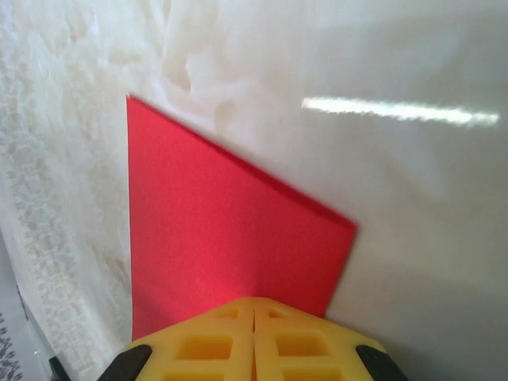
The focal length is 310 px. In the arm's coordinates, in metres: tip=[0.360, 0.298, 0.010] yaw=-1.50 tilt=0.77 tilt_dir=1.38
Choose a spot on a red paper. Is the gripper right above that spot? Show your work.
Red paper: at (223, 233)
Spot straight below the gripper: (257, 311)
Offset right in the image ≈ -0.012 m
Offset up in the image ≈ 0.023 m
Image right, in the arm's axes = (cos(yaw), sin(yaw)) = (cos(-1.50), sin(-1.50)) = (0.071, -0.997)
Image up, in the arm's axes = (-sin(yaw), cos(yaw)) = (0.997, 0.071)
Move = offset right × image right + offset up × image up = -0.012 × (0.071, -0.997) + 0.023 × (0.997, 0.071) = (0.022, 0.014) m
Goal = tip + move = (0.360, 0.298) + (0.022, 0.014) = (0.382, 0.312) m
Length of the move = √(0.022² + 0.014²) = 0.026 m
Lined up (within 0.02 m)? 0.026 ≥ 0.02, so no
